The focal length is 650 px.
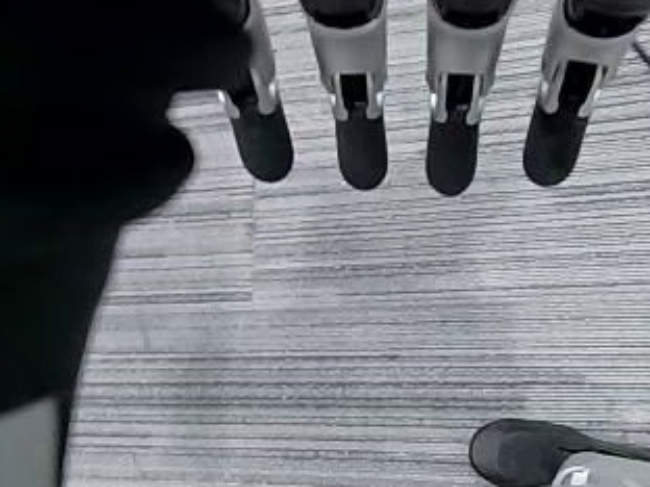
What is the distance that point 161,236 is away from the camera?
67.9cm

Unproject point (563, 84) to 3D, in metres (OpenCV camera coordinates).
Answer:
(0.053, -0.035, 0.144)

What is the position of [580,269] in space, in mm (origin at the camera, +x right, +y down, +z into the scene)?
(217, 22, 538)

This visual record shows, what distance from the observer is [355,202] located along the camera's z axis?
0.61m

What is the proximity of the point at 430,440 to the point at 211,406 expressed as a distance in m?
0.21

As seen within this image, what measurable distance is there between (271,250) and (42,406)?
56.3 centimetres

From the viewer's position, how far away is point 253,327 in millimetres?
628

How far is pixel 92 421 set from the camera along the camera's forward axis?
0.68 meters

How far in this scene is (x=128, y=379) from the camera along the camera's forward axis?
26.43 inches

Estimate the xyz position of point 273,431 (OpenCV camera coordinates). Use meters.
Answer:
(-0.047, 0.175, 0.607)

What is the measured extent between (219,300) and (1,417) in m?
0.58

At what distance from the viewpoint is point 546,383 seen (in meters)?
0.53

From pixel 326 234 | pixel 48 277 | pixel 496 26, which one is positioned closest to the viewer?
pixel 48 277

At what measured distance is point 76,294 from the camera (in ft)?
0.22

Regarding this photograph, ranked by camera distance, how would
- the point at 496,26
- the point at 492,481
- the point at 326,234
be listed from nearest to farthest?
the point at 496,26 < the point at 492,481 < the point at 326,234

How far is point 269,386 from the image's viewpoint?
0.61 metres

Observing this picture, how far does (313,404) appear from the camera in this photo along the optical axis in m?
0.60

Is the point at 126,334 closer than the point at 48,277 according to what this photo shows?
No

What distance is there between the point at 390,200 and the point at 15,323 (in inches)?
21.45

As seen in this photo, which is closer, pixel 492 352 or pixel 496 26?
pixel 496 26

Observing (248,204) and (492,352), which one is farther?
(248,204)

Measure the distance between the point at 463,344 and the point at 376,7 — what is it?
0.46m

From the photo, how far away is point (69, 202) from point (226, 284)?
23.19 inches
